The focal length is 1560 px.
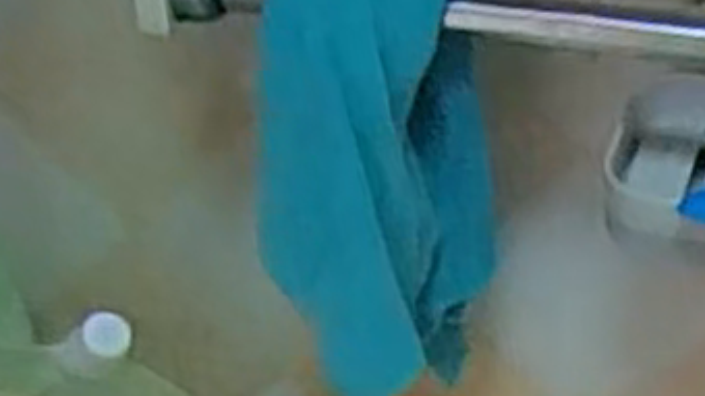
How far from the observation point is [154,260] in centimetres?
77.3

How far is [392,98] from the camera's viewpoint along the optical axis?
0.550m

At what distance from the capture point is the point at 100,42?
2.387 feet

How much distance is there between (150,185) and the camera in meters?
0.760

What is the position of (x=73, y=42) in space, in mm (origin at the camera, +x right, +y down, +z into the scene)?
(-125, -70, 728)

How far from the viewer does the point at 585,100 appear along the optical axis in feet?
2.179

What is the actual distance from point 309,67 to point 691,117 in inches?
6.40

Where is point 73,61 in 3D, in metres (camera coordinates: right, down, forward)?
(-0.126, -0.062, 0.731)

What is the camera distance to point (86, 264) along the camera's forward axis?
763 millimetres

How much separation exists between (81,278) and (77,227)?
0.99 inches

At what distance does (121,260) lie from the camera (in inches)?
30.35

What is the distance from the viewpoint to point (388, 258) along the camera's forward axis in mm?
564

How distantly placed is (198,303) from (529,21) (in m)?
0.289

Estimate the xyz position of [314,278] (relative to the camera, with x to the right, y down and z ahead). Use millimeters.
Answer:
(-14, 30, 575)

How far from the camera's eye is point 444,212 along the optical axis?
2.023 ft
